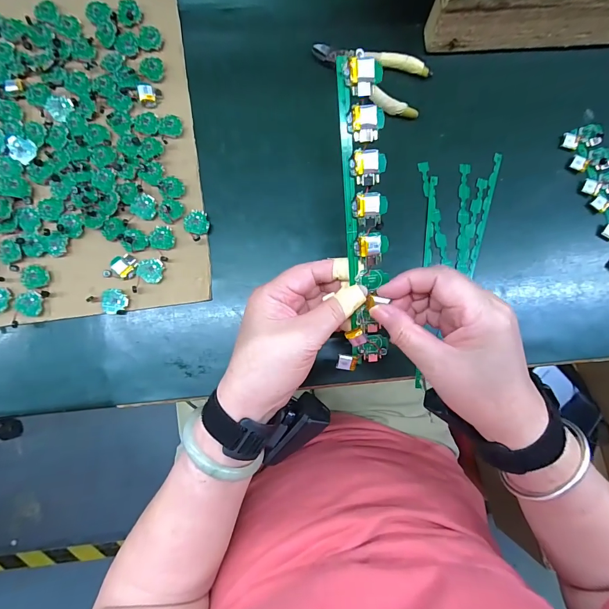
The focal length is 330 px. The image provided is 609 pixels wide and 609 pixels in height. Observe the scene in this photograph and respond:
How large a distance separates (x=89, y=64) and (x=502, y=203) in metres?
0.453

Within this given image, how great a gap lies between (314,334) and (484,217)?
0.251 meters

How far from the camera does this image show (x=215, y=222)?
13.73 inches

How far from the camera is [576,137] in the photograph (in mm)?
360

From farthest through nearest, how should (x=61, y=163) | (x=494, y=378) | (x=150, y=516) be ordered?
1. (x=61, y=163)
2. (x=150, y=516)
3. (x=494, y=378)

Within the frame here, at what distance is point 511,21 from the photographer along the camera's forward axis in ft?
1.107

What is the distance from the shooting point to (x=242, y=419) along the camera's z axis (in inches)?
9.29

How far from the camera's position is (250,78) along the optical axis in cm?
36.9

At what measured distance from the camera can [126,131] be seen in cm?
34.8

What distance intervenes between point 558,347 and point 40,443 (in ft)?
4.355

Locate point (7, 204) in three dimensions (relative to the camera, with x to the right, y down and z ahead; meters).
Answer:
(-0.287, -0.096, 0.335)

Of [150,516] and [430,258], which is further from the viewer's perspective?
[430,258]

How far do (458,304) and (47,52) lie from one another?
45.8 centimetres

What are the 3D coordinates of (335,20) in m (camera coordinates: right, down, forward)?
(0.035, -0.318, 0.384)

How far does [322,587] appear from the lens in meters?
0.222

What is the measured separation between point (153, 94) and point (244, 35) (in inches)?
5.00

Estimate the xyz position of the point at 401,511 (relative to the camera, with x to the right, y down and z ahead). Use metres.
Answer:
(0.091, 0.193, 0.298)

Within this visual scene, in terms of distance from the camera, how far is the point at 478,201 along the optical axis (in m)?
0.358

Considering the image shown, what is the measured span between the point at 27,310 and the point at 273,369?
269 mm

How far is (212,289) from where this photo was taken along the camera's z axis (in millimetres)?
344

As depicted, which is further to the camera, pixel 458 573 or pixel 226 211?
pixel 226 211

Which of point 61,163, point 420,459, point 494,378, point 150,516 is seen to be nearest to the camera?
point 494,378

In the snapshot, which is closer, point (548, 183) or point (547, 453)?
point (547, 453)
